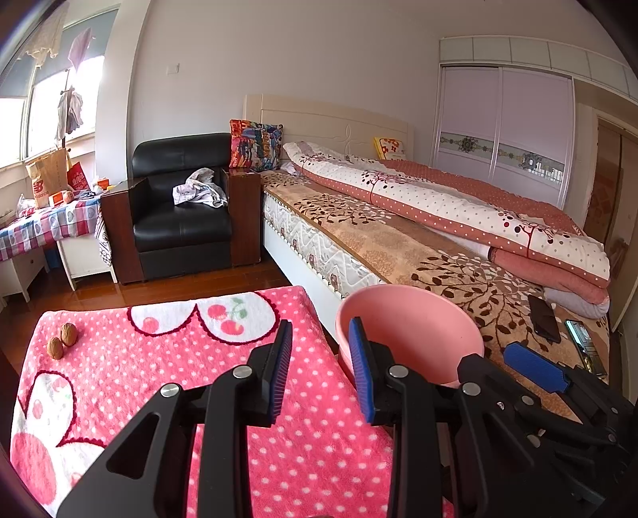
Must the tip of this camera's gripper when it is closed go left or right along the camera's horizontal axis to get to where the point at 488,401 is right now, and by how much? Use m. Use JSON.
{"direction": "right", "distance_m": 0.055}

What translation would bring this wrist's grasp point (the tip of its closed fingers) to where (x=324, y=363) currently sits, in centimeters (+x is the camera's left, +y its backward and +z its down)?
(-0.7, -15.7, 9.0)

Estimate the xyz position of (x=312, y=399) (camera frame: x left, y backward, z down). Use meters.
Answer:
(0.008, -0.246, 0.154)

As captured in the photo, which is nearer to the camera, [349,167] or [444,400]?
[444,400]

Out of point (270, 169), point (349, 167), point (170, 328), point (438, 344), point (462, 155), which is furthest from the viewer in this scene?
point (462, 155)

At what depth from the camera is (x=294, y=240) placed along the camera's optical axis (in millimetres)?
1027

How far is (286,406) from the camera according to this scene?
236mm

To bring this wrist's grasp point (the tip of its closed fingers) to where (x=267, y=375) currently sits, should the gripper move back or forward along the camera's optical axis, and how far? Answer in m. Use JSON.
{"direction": "back", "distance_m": 0.050}

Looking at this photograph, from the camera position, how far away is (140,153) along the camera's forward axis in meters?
1.251

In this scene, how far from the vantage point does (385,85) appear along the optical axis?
199.0 cm

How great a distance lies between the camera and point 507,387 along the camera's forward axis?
7.7 cm

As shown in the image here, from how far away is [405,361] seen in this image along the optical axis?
44.7 centimetres

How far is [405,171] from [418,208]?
3.700 ft

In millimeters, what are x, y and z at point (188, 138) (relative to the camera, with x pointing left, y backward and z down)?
(933, -1408, -886)

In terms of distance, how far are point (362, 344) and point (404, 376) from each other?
26 millimetres

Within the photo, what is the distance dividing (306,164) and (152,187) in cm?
103.1

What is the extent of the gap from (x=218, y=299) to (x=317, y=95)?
206.8cm

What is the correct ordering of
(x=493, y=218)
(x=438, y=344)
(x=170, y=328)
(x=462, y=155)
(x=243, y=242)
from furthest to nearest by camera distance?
(x=462, y=155) → (x=243, y=242) → (x=493, y=218) → (x=438, y=344) → (x=170, y=328)

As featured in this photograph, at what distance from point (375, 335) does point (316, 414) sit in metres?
0.234

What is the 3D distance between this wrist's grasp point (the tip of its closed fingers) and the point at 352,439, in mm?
162

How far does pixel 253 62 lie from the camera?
1.419 metres

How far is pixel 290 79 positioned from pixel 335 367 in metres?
2.136

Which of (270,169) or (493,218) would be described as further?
(270,169)

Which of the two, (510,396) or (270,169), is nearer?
(510,396)

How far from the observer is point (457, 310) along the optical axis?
0.364m

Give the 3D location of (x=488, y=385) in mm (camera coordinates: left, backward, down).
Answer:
(-84, -89, 61)

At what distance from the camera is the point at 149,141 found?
1.304 metres
